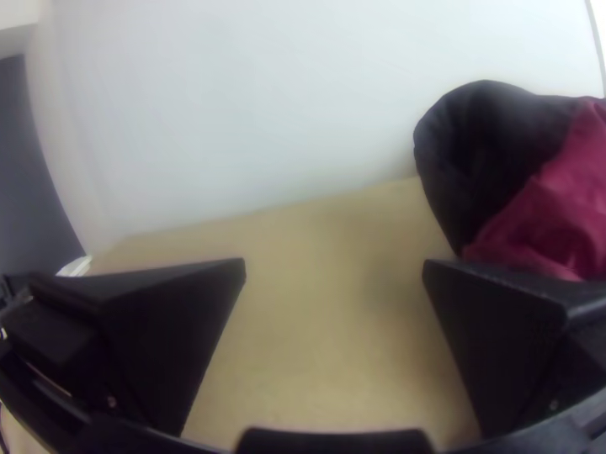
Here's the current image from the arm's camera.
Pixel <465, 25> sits 43.0 centimeters from the camera.
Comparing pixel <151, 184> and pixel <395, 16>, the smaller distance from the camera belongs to pixel <395, 16>.
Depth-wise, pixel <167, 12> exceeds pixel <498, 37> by 17.6 centimeters.
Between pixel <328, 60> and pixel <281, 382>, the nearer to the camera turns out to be pixel <281, 382>.
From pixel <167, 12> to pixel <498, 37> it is 86.9 centimeters.
